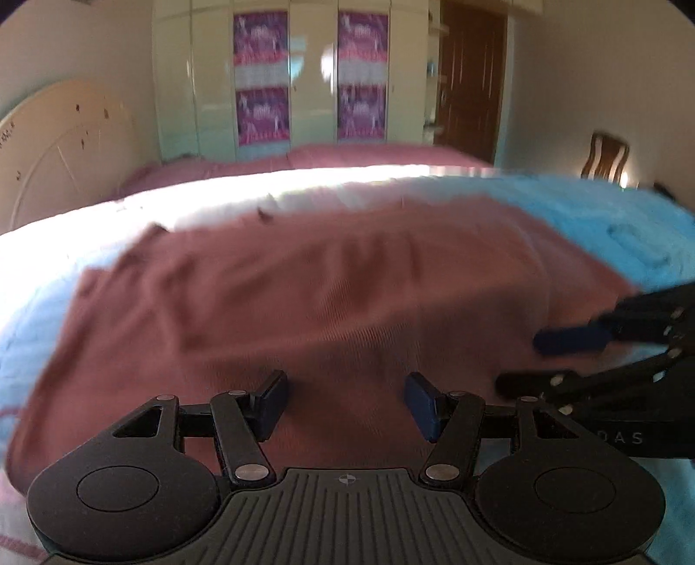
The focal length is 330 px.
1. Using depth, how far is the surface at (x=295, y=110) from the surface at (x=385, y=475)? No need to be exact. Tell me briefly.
Estimated: 98 inches.
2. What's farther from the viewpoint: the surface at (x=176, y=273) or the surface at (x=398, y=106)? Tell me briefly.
The surface at (x=398, y=106).
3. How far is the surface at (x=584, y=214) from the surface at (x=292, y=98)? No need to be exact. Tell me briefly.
Somewhere around 87 inches.
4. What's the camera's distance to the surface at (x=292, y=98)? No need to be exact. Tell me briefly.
I'd say 78 inches.
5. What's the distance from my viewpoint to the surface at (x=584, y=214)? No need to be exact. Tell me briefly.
Depth: 16 inches.
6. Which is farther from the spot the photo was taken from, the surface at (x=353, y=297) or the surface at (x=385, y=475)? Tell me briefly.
It's the surface at (x=353, y=297).
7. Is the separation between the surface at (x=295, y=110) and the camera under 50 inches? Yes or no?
no
